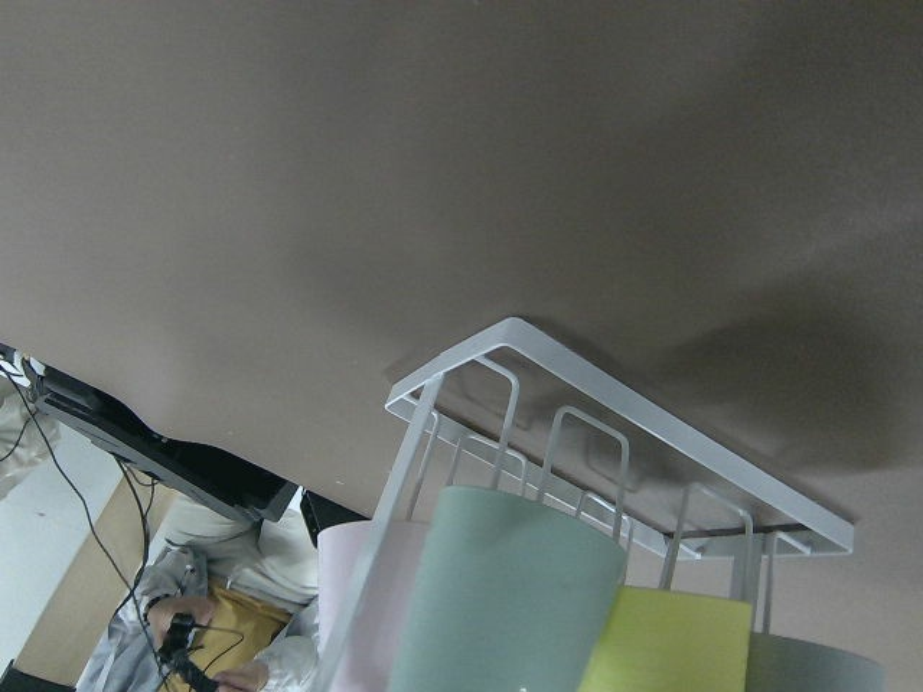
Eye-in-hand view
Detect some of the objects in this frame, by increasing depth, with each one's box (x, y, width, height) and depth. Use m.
1. light green cup: [388, 486, 238, 206]; 0.217 m
2. white metal cup rack: [313, 317, 541, 375]; 0.331 m

